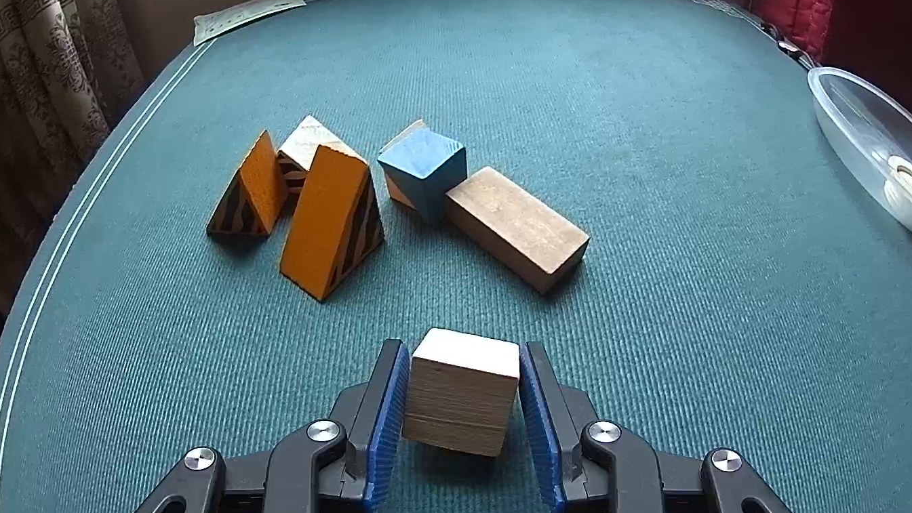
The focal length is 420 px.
Rotate the picture 90 degrees anticlockwise: which edge, top or bottom, is the paper seen at [213, 24] now closer to?
=> Bottom.
If a hand at the photo's centre reaches for the paper seen at [213, 24], does it go right or left?
=> Left.
